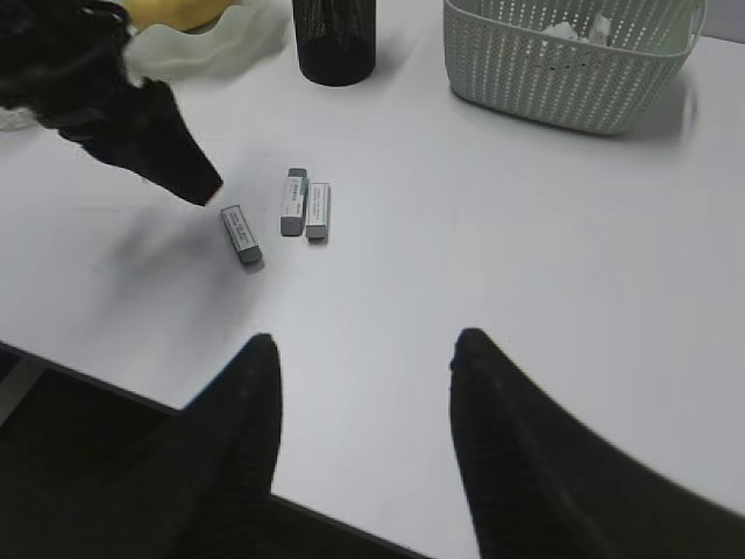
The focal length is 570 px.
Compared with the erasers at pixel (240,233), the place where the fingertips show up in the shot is lower.
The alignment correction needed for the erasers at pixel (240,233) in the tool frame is 89 mm to the left and 84 mm down.
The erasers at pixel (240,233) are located 316 mm from the end effector's fingertips.
